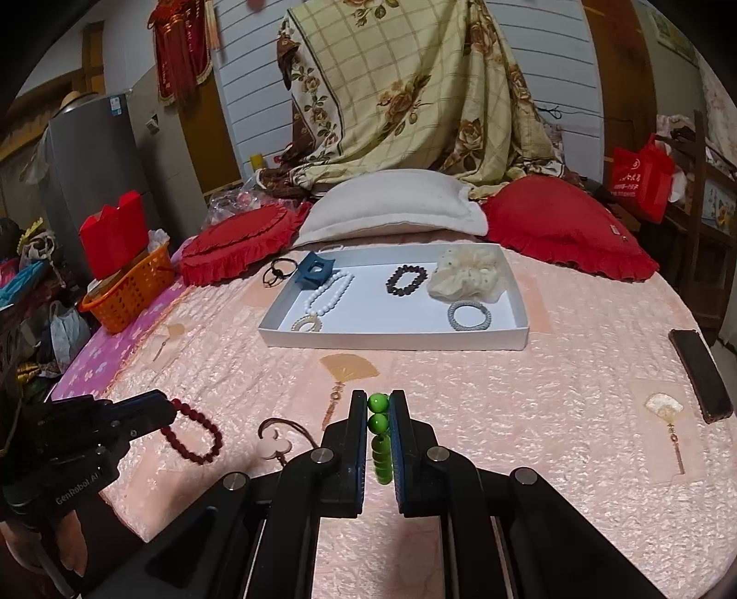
Point (235, 261) is at a depth of 21.6 in.
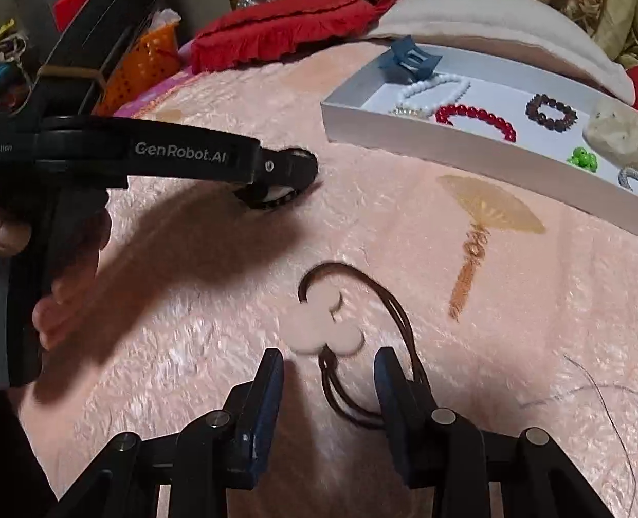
Point (334, 412) is at a depth of 4.5 in.
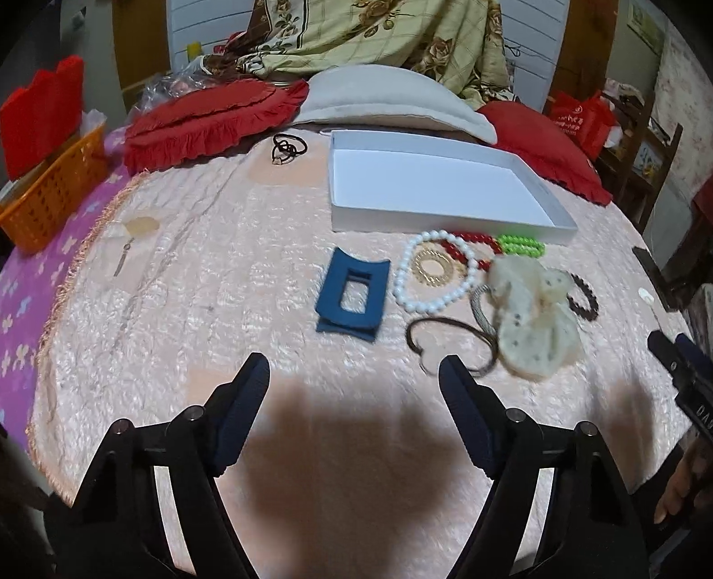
Point (571, 167) is at a depth of 17.0 in.
